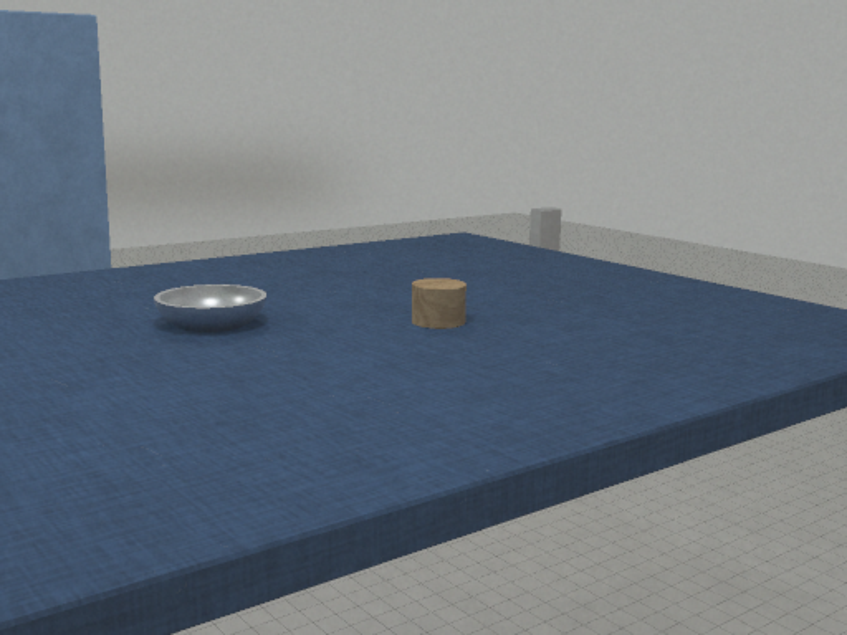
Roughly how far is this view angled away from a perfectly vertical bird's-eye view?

76°

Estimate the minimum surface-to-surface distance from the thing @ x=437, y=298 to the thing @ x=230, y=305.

127mm

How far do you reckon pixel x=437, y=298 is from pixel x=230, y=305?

191mm

